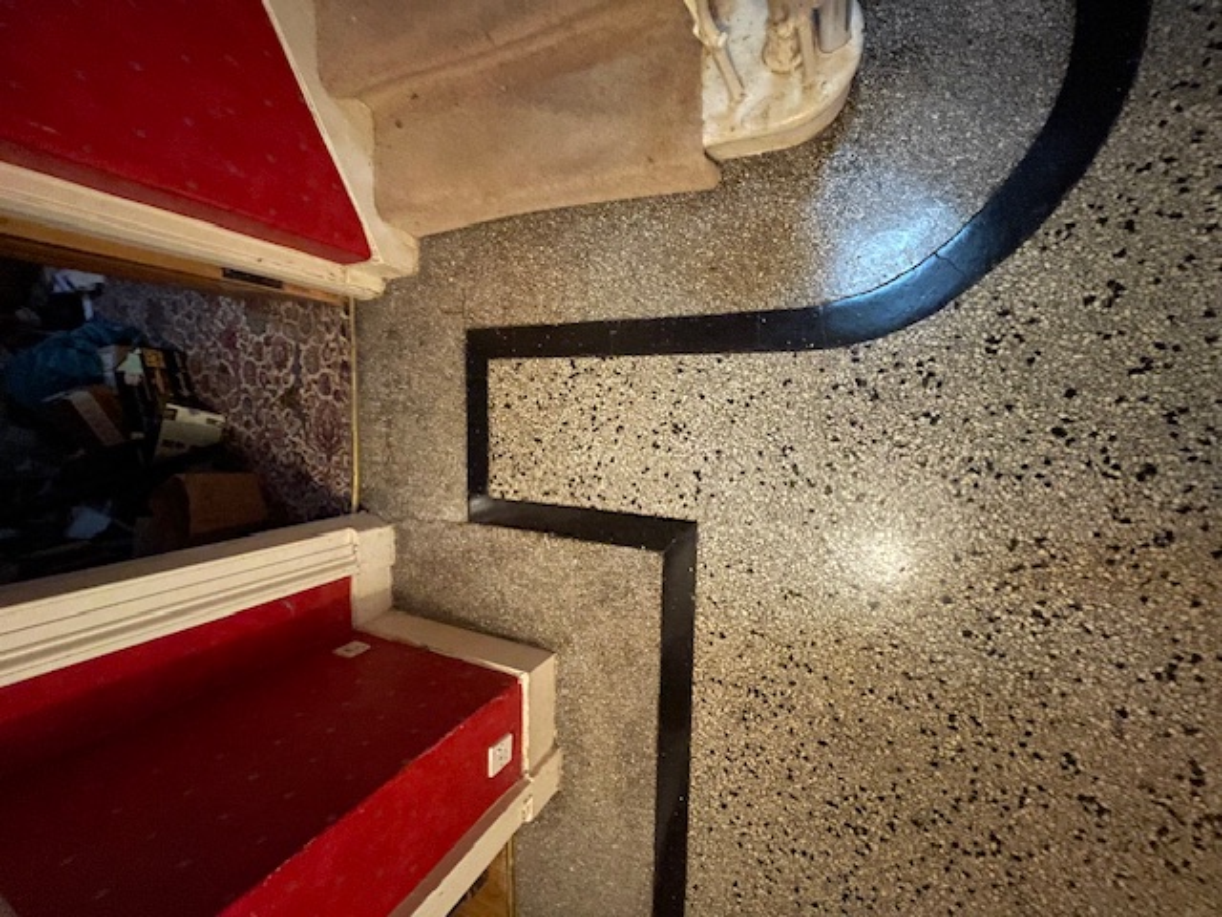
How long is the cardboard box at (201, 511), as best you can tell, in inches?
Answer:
16.5 inches.
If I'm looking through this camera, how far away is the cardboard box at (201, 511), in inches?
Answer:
79.1 inches.
